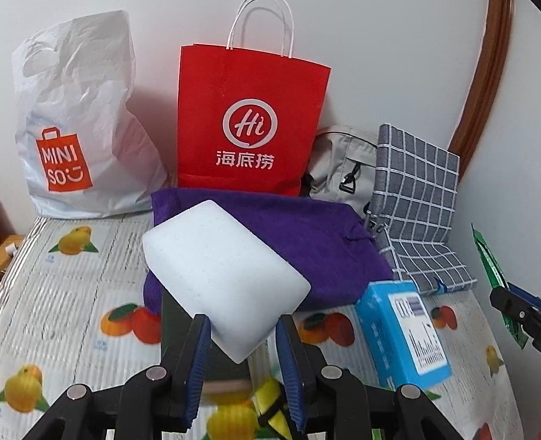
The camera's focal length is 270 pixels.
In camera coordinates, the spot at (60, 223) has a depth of 13.9 in.
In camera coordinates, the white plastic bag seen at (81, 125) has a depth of 10.2 in.
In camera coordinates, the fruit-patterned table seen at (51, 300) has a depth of 9.9 in.
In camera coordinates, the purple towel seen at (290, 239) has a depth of 17.4 in.
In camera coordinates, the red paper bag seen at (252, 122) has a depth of 15.8 in.
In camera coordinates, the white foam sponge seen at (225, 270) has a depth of 4.8 in.
